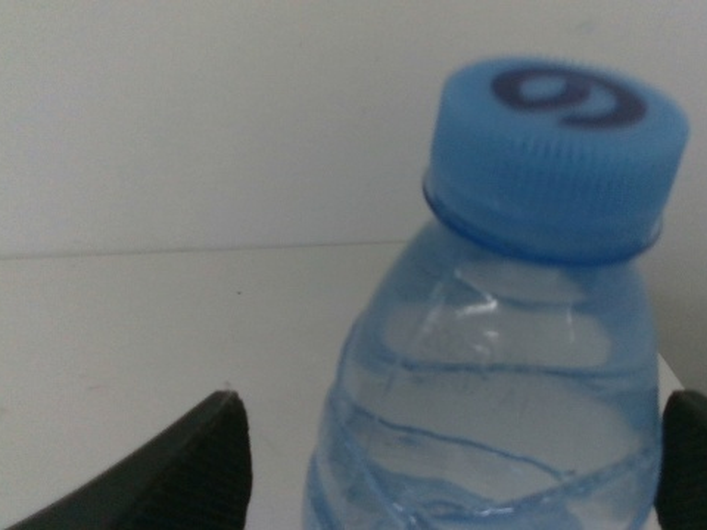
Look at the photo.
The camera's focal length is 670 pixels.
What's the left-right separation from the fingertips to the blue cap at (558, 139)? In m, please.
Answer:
From here, 0.063m to the right.
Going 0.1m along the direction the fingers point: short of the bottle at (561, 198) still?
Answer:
yes
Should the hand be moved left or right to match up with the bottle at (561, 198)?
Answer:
I'm going with right.
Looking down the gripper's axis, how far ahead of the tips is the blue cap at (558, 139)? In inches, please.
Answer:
Still 9.2in.
